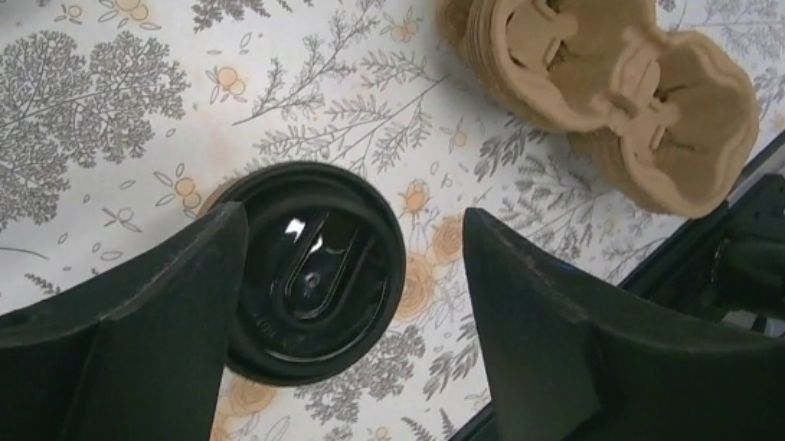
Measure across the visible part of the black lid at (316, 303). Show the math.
Physical span ~ 8.2 cm
Endpoints: (307, 163), (321, 379)
Span in pixels = sqrt((321 - 307)**2 + (379 - 163)**2) = 216 px
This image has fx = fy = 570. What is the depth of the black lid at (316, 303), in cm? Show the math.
Distance from the camera = focal length * physical span / span in pixels = 570 * 8.2 / 216 = 21.6 cm
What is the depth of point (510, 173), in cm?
37.7
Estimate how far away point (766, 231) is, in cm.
48.7
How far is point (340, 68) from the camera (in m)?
0.32
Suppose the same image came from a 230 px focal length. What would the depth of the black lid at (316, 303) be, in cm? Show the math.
Distance from the camera = focal length * physical span / span in pixels = 230 * 8.2 / 216 = 8.7 cm
